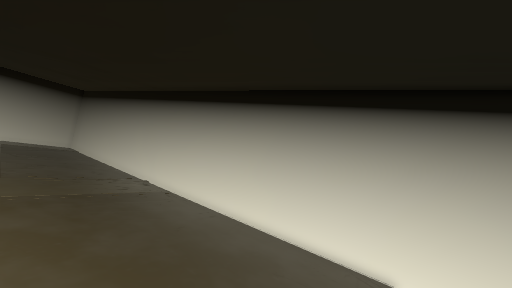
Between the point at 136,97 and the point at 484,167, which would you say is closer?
the point at 484,167

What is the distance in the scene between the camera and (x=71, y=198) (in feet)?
1.423

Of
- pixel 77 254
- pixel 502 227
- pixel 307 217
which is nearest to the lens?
pixel 77 254

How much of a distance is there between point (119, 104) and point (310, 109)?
2.678ft

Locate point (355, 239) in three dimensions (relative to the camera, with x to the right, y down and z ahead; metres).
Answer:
(0.165, 0.158, 0.374)

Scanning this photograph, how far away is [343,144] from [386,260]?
0.631 feet

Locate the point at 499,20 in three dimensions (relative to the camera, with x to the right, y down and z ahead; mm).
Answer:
(202, -102, 188)

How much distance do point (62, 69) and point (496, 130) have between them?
3.508ft

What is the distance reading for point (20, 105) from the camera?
0.983 meters

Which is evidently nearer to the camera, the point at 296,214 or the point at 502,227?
the point at 502,227

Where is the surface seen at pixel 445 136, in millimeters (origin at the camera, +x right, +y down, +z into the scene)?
(276, -11, 329)

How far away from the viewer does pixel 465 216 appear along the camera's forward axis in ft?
1.000

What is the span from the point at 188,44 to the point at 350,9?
0.800 ft

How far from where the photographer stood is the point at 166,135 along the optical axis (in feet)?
2.326

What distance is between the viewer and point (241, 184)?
20.46 inches

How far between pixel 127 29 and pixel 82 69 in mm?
469

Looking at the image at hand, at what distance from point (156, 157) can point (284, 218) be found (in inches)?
18.69

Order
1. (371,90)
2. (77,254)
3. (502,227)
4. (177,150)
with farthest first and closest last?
1. (177,150)
2. (371,90)
3. (502,227)
4. (77,254)

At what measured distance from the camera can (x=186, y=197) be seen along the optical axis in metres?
0.616

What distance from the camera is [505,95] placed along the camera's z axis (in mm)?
300

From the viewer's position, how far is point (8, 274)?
8.16 inches

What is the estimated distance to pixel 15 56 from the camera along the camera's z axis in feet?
2.236

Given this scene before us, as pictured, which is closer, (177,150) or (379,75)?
(379,75)
